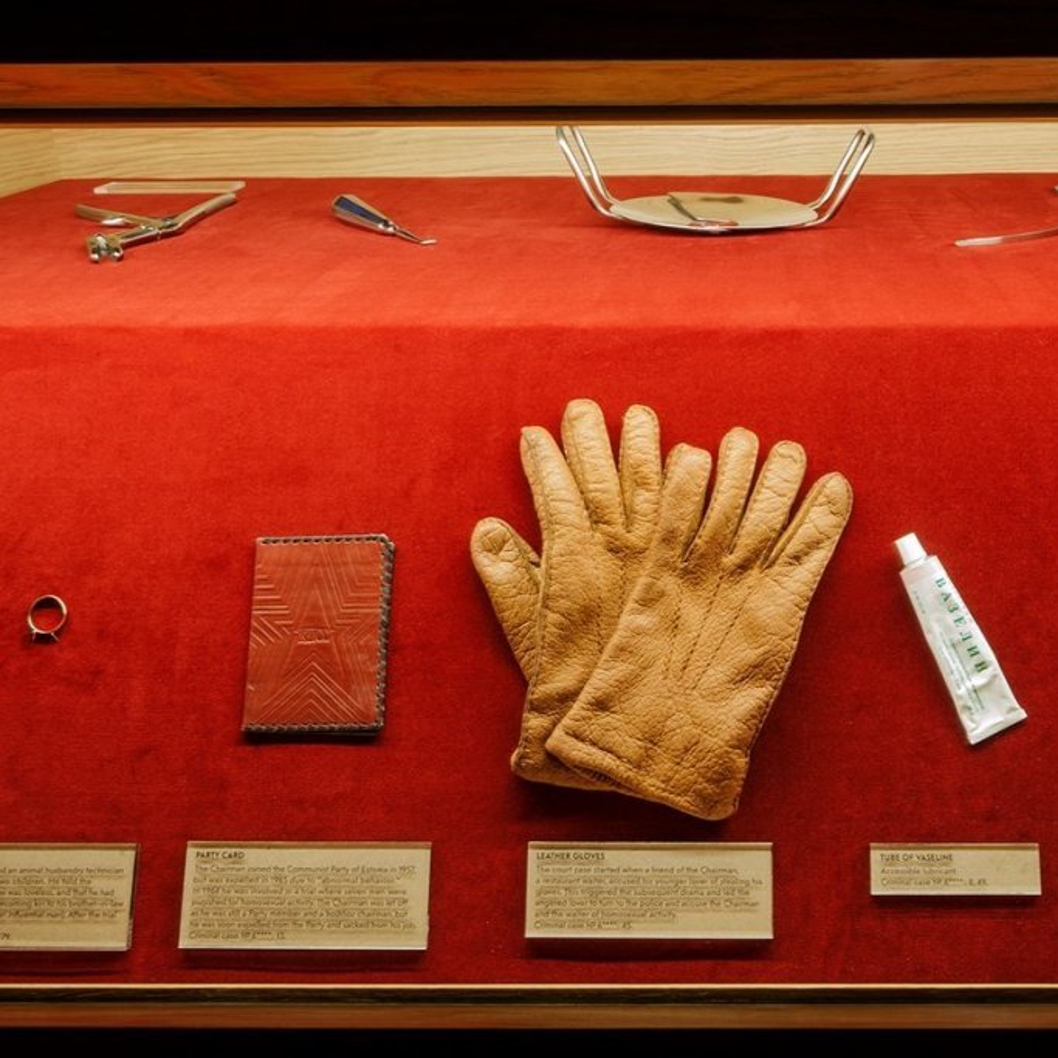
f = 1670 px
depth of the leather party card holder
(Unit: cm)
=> 100.8 cm
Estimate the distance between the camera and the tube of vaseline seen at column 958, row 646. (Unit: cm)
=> 101.5 cm
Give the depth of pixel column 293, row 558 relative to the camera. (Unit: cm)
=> 102.2 cm
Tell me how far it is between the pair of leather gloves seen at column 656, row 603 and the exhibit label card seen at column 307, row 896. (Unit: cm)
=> 26.1 cm
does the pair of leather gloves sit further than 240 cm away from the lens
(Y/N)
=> N
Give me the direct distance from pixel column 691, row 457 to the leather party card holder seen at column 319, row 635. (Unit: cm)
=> 25.0 cm
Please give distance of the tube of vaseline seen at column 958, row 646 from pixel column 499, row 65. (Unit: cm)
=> 48.0 cm
